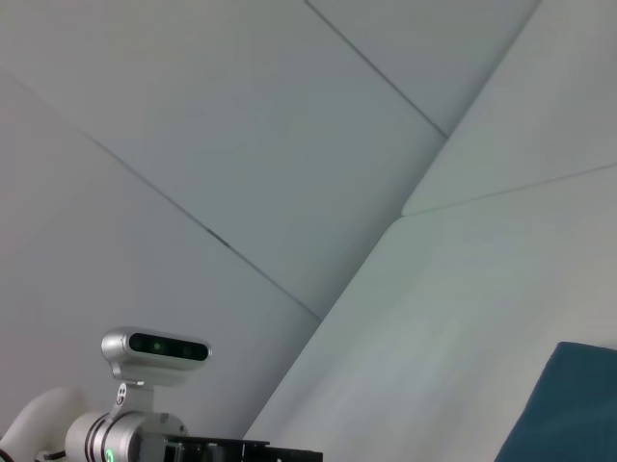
Estimate the distance between the camera and the point at (266,167).
Options: 186.3 cm | 94.7 cm
94.7 cm
Estimate the distance between the camera and the point at (443,291).
Options: 65.7 cm | 34.5 cm
65.7 cm
Estimate the distance between the camera and the point at (495,441).
Options: 43.3 cm | 74.6 cm | 25.1 cm
43.3 cm
Estimate the distance between the camera and the point at (298,166).
Options: 96.4 cm | 54.1 cm
96.4 cm
Estimate the distance between the camera and the point at (394,364).
Options: 285.2 cm | 29.8 cm | 63.3 cm | 134.3 cm
63.3 cm
Estimate the distance between the camera and the point at (403,168).
Options: 157.1 cm | 102.3 cm
102.3 cm
